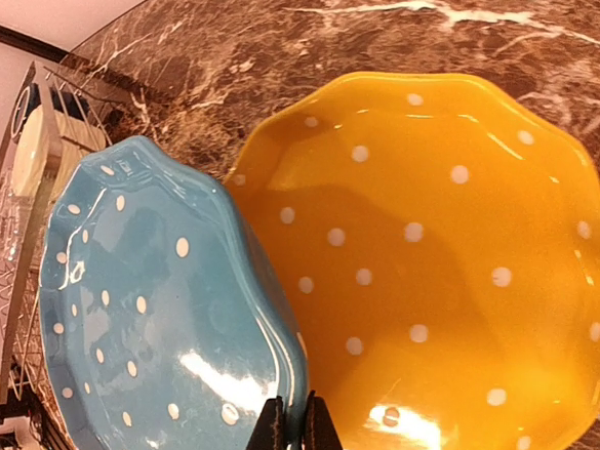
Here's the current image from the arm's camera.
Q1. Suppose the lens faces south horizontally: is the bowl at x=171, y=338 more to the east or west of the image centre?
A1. east

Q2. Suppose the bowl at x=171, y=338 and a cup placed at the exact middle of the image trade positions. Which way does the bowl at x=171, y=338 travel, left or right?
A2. right

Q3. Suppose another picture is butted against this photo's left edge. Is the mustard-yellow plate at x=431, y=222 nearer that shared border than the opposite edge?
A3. no

